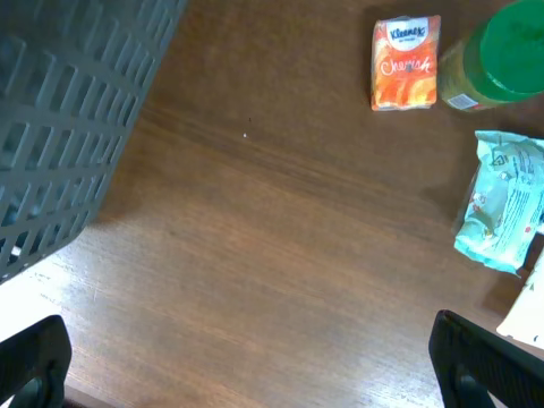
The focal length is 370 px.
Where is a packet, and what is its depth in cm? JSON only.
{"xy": [406, 35], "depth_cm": 31.6}
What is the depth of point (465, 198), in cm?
34.7
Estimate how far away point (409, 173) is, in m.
0.350
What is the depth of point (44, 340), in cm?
8.6
